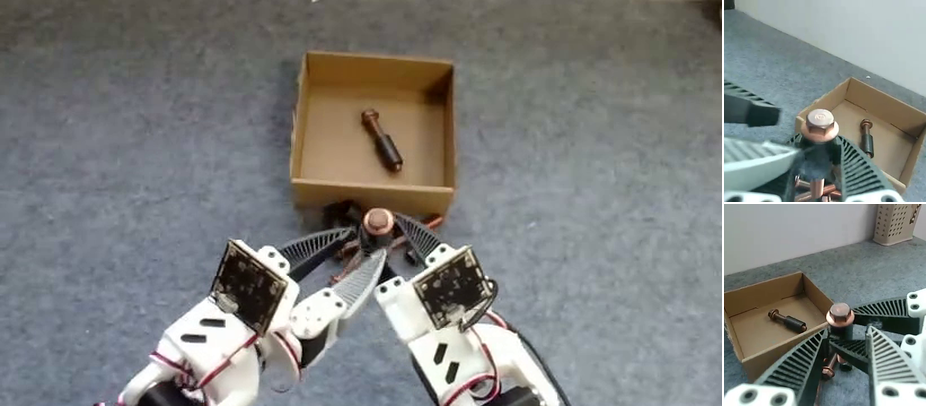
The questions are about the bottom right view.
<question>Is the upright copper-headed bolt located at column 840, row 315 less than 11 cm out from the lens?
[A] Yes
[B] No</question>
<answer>[B]</answer>
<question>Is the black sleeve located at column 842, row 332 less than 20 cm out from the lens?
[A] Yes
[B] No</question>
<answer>[A]</answer>
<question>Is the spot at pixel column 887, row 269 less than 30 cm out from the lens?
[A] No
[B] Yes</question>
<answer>[A]</answer>
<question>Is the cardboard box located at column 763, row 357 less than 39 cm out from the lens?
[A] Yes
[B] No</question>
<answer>[A]</answer>
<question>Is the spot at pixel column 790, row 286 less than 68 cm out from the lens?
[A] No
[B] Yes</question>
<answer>[B]</answer>
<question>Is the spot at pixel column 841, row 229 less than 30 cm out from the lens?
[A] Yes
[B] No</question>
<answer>[B]</answer>
